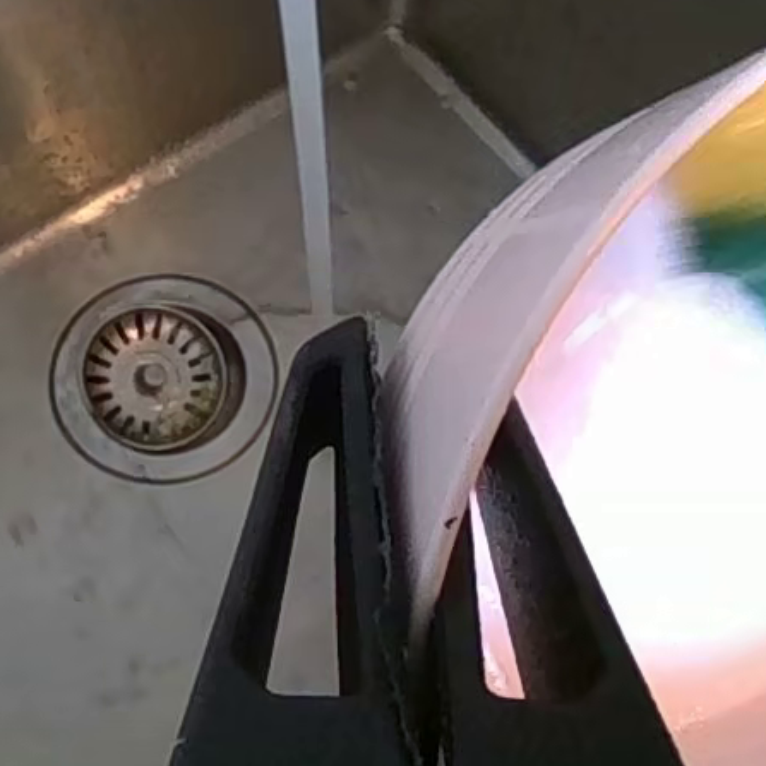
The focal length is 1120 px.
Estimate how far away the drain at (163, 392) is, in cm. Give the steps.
Real span ~ 11.2 cm
Opposite edges: (163, 276), (163, 482)
Apparent span = 482 - 276 = 206 px
Depth = focal length * real span / apparent span = 1120 * 11.2 / 206 = 60.9 cm
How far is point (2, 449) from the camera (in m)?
0.560
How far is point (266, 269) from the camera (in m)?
0.604
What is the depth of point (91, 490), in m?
0.553
